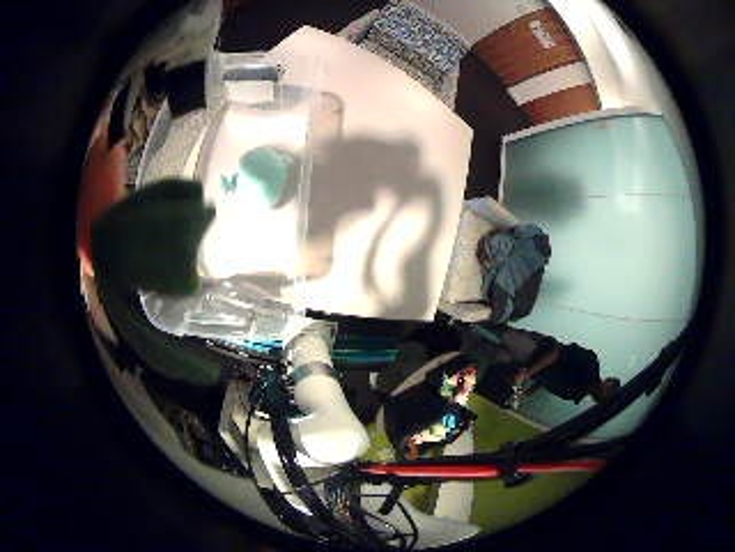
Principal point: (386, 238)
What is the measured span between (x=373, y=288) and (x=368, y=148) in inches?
15.02

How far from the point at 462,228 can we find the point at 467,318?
1.911 ft

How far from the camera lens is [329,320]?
43.1 centimetres

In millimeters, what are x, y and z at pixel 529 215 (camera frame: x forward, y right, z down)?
(1804, 1784, -256)

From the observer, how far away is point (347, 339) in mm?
459

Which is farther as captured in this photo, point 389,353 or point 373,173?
point 389,353

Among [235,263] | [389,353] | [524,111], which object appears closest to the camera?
[235,263]

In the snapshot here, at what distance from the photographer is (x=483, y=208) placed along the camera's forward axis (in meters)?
1.081

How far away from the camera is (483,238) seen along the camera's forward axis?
1182mm

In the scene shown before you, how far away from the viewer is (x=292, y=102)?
265mm

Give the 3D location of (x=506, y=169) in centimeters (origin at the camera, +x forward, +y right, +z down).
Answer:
(224.0, 181.0, -102.3)

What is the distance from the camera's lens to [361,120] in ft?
1.390

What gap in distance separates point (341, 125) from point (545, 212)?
2.352 m

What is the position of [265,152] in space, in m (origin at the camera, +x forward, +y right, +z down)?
(0.251, -0.227, -0.150)

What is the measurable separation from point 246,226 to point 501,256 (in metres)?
1.402

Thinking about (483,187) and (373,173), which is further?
(483,187)

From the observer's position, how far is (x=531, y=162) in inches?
73.12

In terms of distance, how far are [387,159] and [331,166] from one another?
6.26 inches

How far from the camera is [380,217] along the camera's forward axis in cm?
45.9

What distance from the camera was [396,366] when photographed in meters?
1.380

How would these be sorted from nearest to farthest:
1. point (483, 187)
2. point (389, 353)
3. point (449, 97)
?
1. point (389, 353)
2. point (449, 97)
3. point (483, 187)

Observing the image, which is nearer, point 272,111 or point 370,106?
point 272,111

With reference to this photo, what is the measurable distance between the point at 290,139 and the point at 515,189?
8.816ft
